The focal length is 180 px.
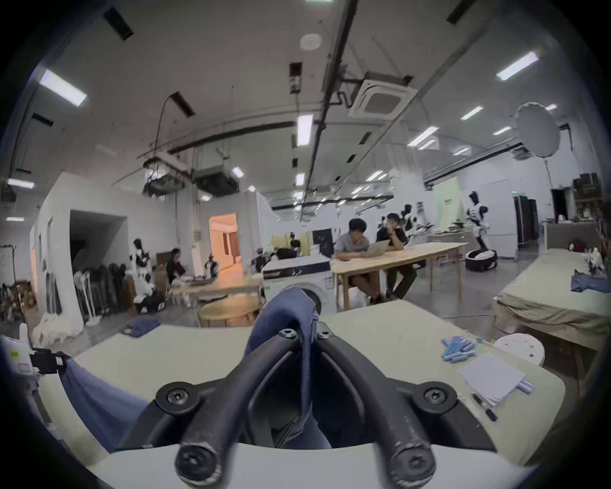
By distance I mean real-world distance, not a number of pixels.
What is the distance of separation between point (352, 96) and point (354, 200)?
7.217m

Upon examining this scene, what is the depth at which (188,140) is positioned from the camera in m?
5.033

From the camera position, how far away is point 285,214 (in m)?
9.144

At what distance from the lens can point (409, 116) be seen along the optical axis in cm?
510.6

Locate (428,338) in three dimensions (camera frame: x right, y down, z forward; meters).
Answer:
(0.513, 0.392, 0.575)

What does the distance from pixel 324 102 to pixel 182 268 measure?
15.591ft

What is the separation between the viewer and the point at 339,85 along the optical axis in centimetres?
339.9

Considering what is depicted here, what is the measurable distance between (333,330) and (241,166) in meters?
9.082

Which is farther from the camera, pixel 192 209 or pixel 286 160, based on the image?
pixel 286 160

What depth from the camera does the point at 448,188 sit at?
3.748 metres

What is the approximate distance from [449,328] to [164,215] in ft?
23.365

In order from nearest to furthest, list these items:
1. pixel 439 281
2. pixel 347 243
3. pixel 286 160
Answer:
pixel 347 243
pixel 439 281
pixel 286 160

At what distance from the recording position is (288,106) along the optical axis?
462.7cm

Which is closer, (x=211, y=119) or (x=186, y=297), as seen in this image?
(x=186, y=297)

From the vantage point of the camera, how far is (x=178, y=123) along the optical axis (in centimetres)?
402.4

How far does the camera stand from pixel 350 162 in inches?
379.06

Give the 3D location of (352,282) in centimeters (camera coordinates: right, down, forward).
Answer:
(58.2, 47.4, 216.5)

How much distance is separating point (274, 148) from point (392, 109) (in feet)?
18.989

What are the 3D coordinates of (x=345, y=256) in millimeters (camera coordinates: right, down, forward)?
(487, 144, 2167)

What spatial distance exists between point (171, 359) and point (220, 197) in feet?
21.726

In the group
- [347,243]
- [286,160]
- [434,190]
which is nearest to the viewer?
[347,243]

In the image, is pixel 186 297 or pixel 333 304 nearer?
pixel 333 304

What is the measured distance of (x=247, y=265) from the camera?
6337 mm
